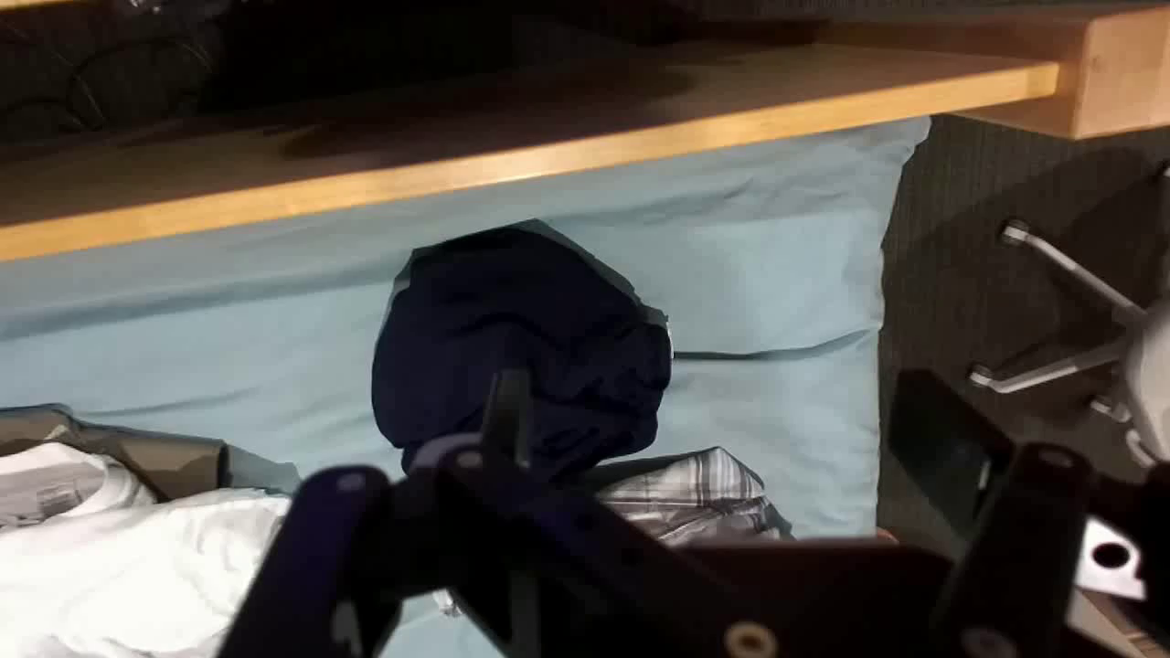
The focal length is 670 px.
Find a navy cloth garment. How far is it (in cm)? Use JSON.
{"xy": [505, 304], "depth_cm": 56.2}
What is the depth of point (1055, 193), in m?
1.25
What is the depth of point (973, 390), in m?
1.40
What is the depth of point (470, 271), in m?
0.55
